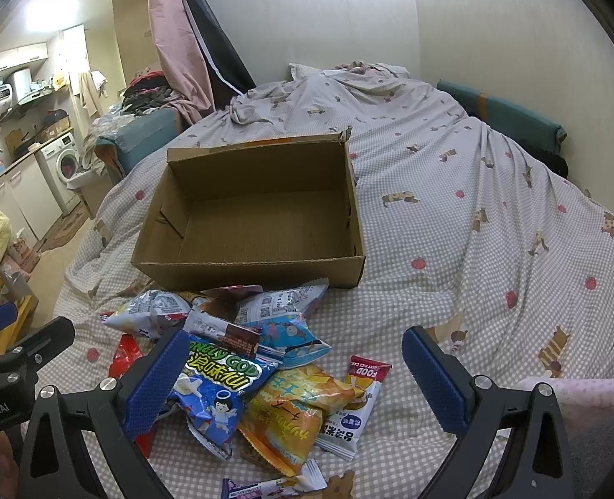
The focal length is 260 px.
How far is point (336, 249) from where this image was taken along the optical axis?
14.20 inches

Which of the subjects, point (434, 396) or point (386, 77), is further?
point (386, 77)

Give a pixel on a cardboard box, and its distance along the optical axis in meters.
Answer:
(248, 270), 0.267 meters

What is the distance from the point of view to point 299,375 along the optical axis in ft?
0.674

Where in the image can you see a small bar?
[271,487]

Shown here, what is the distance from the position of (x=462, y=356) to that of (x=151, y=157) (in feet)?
2.600

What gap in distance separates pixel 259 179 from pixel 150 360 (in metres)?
0.360

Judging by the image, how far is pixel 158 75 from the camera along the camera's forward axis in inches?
33.74

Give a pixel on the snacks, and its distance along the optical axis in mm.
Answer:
(240,345), 206 mm

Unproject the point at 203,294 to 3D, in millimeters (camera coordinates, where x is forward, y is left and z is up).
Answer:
(272, 117, -51)

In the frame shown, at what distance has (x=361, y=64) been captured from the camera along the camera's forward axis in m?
1.206

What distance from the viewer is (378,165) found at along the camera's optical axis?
1.853 ft

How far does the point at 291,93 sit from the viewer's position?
1.061 m

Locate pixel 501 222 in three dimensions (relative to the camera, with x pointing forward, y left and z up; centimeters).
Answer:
(35.5, -34.1, 4.8)

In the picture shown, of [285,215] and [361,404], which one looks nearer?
[361,404]

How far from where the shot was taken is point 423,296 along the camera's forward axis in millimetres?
299

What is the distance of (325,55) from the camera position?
133.2 cm

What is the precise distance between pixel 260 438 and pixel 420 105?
120.1cm

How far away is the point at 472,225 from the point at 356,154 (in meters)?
0.358

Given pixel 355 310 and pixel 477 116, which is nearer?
pixel 355 310
